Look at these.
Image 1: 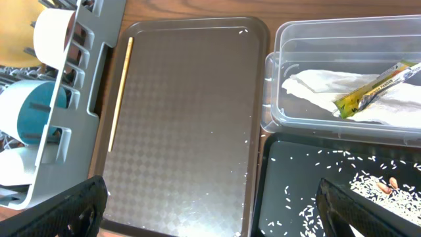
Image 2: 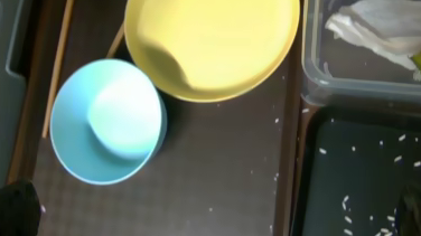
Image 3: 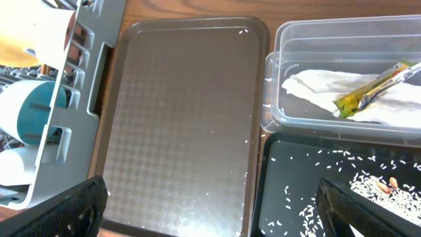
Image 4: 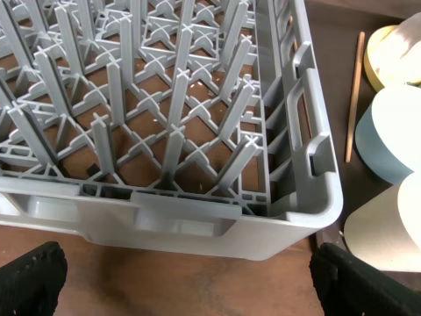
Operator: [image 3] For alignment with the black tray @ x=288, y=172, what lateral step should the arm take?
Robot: right: 12.4 cm
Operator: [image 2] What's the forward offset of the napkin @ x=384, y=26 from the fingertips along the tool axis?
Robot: 24.4 cm
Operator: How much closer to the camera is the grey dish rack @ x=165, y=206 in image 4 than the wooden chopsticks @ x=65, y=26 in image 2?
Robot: 26.7 cm
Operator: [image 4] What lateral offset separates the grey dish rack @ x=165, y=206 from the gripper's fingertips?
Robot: left: 1.1 cm
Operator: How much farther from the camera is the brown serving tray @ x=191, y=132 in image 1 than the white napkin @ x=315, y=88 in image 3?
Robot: 6.0 cm
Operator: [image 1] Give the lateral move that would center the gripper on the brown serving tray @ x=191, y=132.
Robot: left: 3.3 cm
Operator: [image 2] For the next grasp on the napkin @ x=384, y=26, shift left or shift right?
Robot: right
